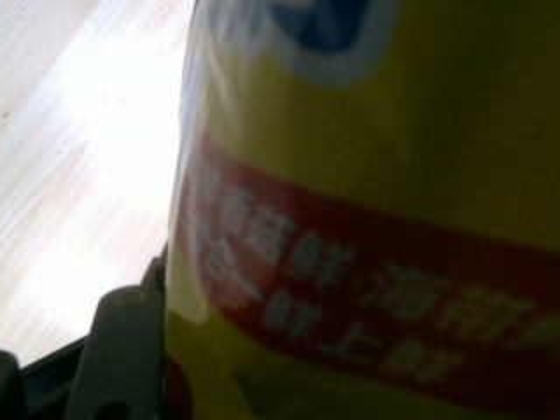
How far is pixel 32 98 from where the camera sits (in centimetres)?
19.8

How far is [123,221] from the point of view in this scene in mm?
308

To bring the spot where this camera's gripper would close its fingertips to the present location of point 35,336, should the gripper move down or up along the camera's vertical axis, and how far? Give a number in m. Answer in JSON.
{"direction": "down", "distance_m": 0.098}

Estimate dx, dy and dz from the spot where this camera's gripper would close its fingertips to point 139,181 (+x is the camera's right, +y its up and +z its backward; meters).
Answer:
(-0.112, 0.030, -0.186)

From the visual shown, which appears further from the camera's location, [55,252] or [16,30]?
[55,252]

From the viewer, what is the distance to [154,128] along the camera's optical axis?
11.10 inches

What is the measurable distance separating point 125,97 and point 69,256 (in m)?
0.130

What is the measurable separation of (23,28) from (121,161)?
110mm

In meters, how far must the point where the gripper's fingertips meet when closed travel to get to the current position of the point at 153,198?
0.239

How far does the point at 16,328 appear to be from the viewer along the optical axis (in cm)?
27.1

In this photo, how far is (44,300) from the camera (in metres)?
0.281

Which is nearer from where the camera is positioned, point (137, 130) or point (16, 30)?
point (16, 30)

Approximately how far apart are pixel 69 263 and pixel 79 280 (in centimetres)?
2.6

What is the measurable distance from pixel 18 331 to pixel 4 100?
0.185 m

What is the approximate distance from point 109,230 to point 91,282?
55mm

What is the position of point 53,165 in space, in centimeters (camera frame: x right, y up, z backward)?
(-14.4, 2.9, -22.9)

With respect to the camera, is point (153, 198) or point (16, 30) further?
point (153, 198)

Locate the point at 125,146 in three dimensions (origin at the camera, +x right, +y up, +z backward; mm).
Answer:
(-113, 47, -268)

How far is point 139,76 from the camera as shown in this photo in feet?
0.816

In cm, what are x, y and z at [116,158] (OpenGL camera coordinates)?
(-11.9, 3.8, -26.6)

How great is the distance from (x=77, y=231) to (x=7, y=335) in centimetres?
9.5

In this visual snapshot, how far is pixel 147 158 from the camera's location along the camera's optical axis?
29.2 cm

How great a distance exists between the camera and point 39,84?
19.8cm

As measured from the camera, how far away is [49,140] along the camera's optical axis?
0.718 feet
